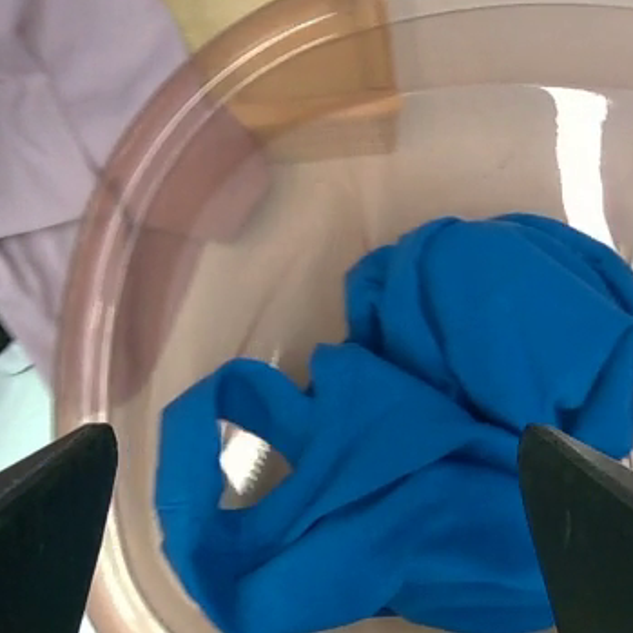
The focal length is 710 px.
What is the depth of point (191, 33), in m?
0.473
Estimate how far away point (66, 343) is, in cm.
31.4
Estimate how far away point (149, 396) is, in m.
0.366
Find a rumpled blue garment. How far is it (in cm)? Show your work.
Location: (461, 432)
Edges: (403, 237), (411, 621)
Span in pixels = √((411 − 403)² + (621 − 237)²) = 384 px
Actual span ≈ 19.5 cm
Distance from the camera = focal length × actual span / span in pixels = 710 × 19.5 / 384 = 36.1 cm
